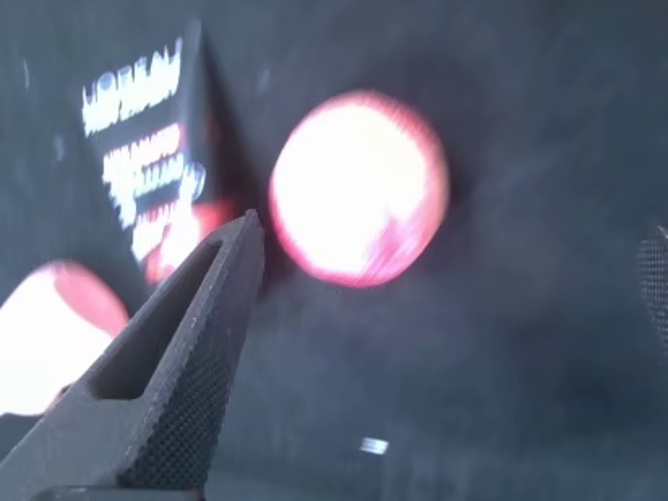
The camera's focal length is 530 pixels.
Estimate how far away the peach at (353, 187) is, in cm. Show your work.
Physical size ~ 6.5 cm
Endpoints: (281, 151), (437, 230)
Size in pixels = sqrt((437 - 281)**2 + (230 - 151)**2) = 175 px
Depth = focal length * physical size / size in pixels = 530 * 6.5 / 175 = 19.7 cm
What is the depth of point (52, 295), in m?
0.27
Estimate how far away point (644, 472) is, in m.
0.28
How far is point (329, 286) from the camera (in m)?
0.27
